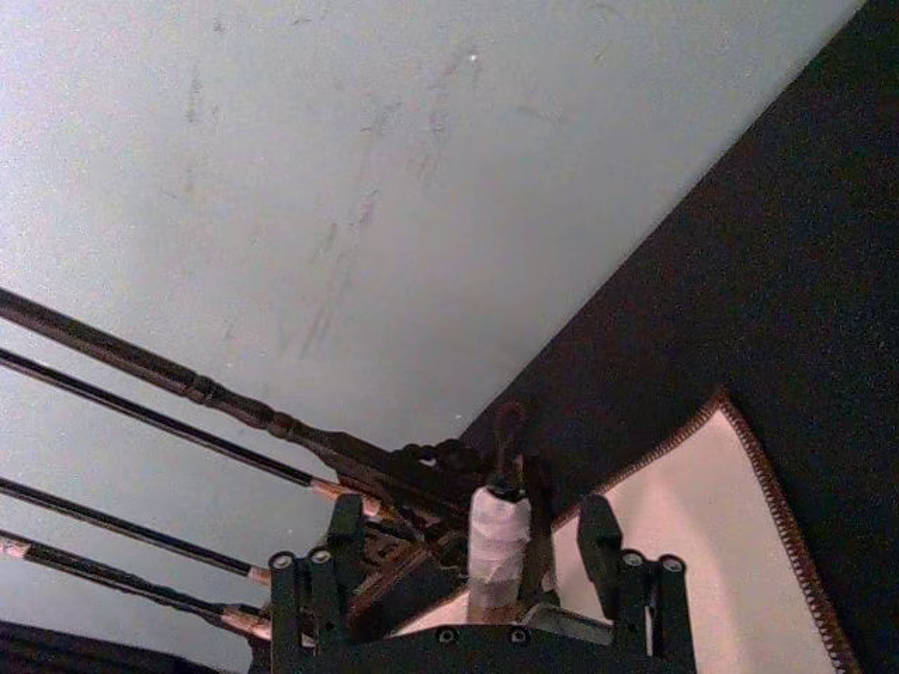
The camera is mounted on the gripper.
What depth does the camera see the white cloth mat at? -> The camera sees the white cloth mat at a depth of 0.224 metres.
